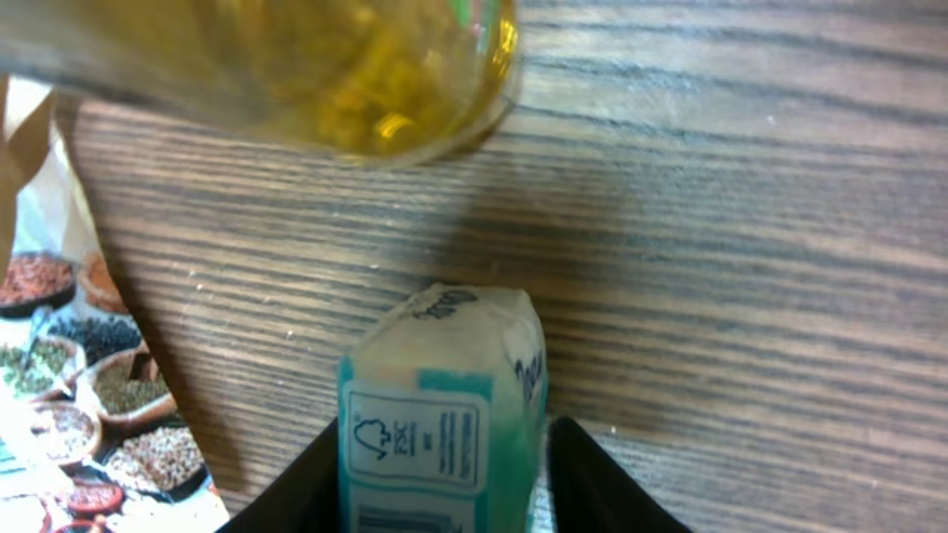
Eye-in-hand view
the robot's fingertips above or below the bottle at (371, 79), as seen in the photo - below
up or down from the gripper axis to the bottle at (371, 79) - up
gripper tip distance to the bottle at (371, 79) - 7.7 cm
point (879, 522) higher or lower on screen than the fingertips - lower
